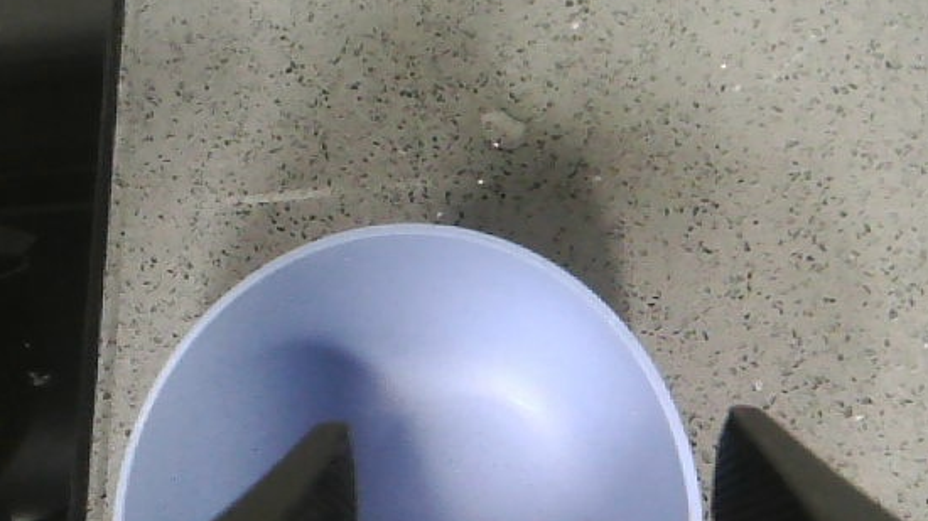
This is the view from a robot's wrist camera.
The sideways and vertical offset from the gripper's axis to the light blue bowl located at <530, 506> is 0.2 centimetres to the left and 9.4 centimetres down.
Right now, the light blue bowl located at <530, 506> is 14.9 centimetres from the gripper tips.
